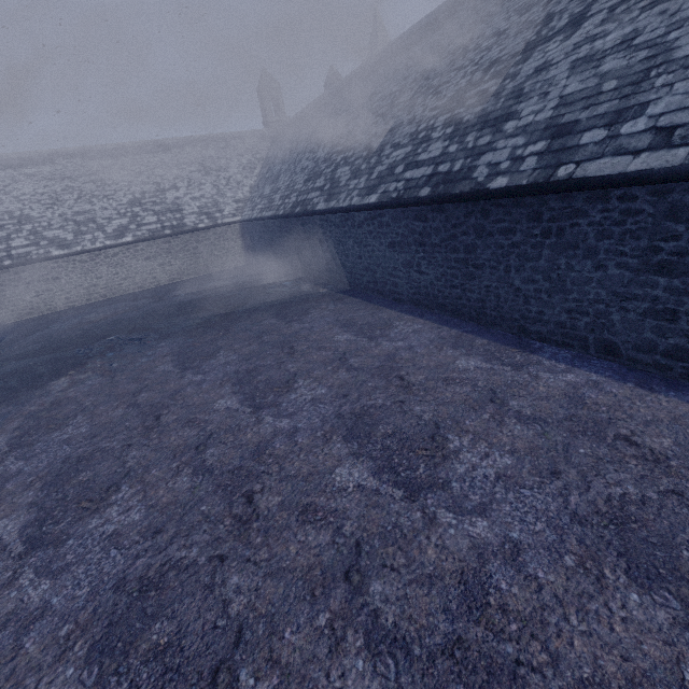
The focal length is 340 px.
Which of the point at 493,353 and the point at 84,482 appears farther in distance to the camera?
the point at 493,353

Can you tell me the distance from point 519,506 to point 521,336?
4334mm

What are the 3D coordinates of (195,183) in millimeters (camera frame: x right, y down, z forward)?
(-10218, -11030, 23609)

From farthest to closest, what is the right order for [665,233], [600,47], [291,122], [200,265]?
[291,122] > [200,265] > [600,47] > [665,233]

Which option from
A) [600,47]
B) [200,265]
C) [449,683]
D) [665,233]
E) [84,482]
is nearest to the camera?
[449,683]

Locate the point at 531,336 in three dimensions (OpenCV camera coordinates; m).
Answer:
(3.74, -0.16, 6.90)

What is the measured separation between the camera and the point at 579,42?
21.1ft

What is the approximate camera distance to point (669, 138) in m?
4.40

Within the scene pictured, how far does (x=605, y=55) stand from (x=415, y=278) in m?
5.35

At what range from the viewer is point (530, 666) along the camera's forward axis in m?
2.47

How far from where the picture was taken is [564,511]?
11.4 ft

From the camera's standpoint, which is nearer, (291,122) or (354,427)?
(354,427)

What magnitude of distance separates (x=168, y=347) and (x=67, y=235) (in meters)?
15.3

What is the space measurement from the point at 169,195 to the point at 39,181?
744 centimetres

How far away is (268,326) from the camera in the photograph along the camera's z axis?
34.6ft

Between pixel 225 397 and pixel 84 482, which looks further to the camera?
pixel 225 397

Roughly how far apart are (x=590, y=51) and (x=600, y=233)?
11.8 feet

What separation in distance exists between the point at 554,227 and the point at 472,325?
277 cm

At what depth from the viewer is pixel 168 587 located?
3.47 metres

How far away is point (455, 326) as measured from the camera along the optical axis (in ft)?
26.7

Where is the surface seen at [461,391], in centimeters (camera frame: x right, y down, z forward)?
(194, 78, 571)

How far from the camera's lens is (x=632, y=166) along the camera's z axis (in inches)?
180

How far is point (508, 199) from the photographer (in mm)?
6371
